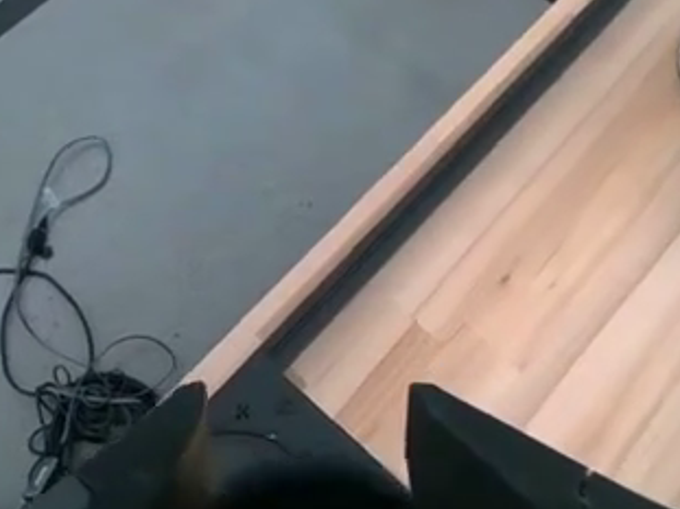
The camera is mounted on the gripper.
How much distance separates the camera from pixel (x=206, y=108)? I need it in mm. 1474 mm
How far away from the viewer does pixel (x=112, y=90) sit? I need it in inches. 57 in
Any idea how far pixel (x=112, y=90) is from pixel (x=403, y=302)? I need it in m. 1.18 m
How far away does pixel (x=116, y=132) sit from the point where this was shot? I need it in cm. 142 cm
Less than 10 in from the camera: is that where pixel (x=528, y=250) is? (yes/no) No
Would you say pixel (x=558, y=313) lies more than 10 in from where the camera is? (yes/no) Yes
